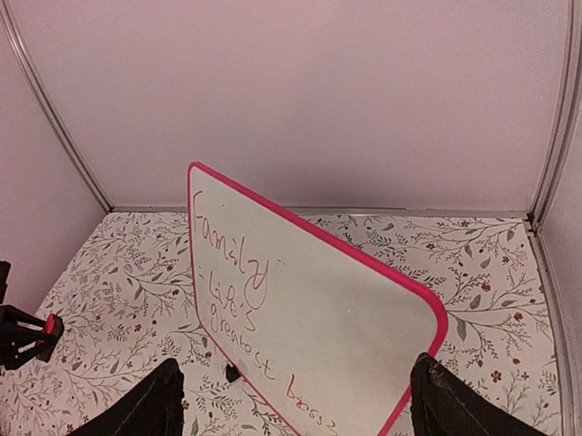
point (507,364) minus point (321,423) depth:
5 cm.
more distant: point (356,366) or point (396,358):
Point (356,366).
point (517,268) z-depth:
43 cm.
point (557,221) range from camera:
43 cm.
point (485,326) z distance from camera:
38 cm.
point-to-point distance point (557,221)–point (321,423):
53 cm.
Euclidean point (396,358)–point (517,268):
39 cm.
